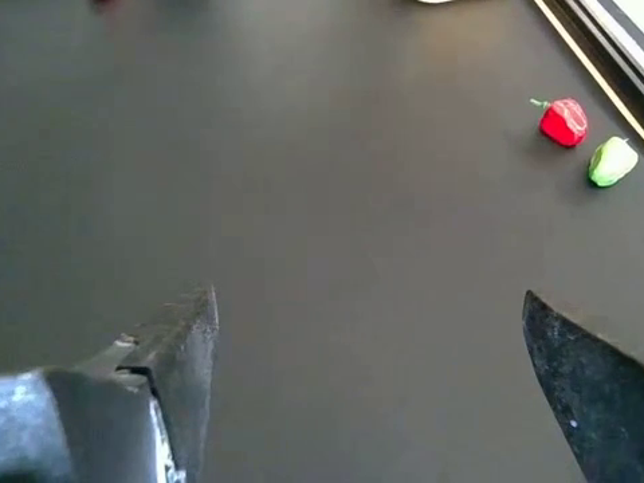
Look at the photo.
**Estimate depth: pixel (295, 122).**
From the viewpoint of this photo, pixel (295, 122) is 14.0 inches away.

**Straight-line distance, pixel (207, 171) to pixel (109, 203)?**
The vector from pixel (207, 171) to pixel (109, 203) has a length of 2.9 inches.

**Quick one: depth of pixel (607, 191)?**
Looking through the camera, pixel (607, 191) is about 12.6 inches away.

